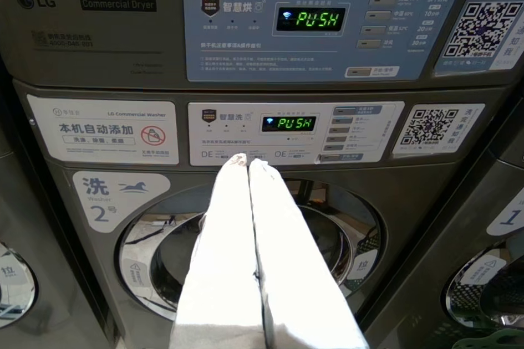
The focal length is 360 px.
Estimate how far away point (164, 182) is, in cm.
54.7
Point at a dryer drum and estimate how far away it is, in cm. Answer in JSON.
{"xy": [163, 232], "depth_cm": 64.9}
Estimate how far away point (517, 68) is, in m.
0.441
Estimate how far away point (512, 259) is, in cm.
69.7
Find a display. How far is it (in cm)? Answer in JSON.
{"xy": [299, 19], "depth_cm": 37.7}
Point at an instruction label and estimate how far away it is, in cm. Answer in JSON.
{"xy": [96, 131], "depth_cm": 48.0}
